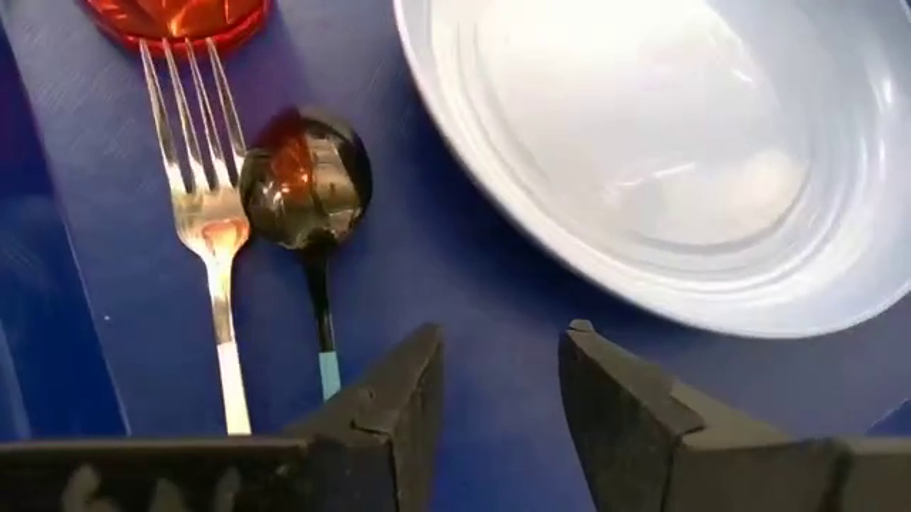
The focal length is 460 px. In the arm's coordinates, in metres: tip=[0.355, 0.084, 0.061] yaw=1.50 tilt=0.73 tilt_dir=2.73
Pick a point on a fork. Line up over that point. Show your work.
Fork: at (209, 218)
Where the gripper would land: (448, 363)
Offset right in the image ~ -0.080 m
Offset up in the image ~ 0.043 m
Image right, in the arm's axes = (cos(yaw), sin(yaw)) = (cos(1.50), sin(1.50)) = (0.071, 0.997)
Image up, in the arm's axes = (-sin(yaw), cos(yaw)) = (-0.997, 0.071)
Move = offset right * image right + offset up * image up = -0.080 * (0.071, 0.997) + 0.043 * (-0.997, 0.071) = (-0.049, -0.077) m
Goal = tip + move = (0.355, 0.084) + (-0.049, -0.077) = (0.306, 0.007) m
Length of the move = sqrt((-0.049)**2 + (-0.077)**2) = 0.091 m
Lined up to begin with (within 0.02 m)? 0.091 >= 0.02, so no
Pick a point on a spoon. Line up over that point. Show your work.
Spoon: at (305, 175)
Where the gripper would land: (448, 363)
Offset right in the image ~ -0.051 m
Offset up in the image ~ 0.055 m
Image right, in the arm's axes = (cos(yaw), sin(yaw)) = (cos(1.50), sin(1.50)) = (0.071, 0.997)
Image up, in the arm's axes = (-sin(yaw), cos(yaw)) = (-0.997, 0.071)
Move = offset right * image right + offset up * image up = -0.051 * (0.071, 0.997) + 0.055 * (-0.997, 0.071) = (-0.058, -0.047) m
Goal = tip + move = (0.355, 0.084) + (-0.058, -0.047) = (0.297, 0.037) m
Length of the move = sqrt((-0.058)**2 + (-0.047)**2) = 0.075 m
Lined up to begin with (within 0.02 m)? 0.075 >= 0.02, so no
